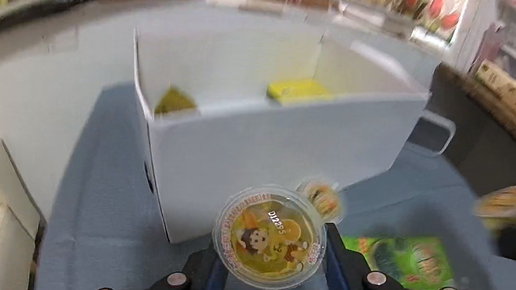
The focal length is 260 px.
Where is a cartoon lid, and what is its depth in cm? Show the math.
Position in the image: (268, 235)
Edges: (220, 213), (320, 261)
Span in the image = sqrt((320 - 220)^2 + (261 - 213)^2) = 111 px
Real span ≈ 4.7 cm
Depth = focal length * real span / span in the image = 260 * 4.7 / 111 = 11.0 cm
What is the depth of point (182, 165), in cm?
14.2
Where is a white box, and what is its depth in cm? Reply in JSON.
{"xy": [240, 141], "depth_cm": 15.3}
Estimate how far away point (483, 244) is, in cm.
25.3
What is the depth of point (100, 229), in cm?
17.8
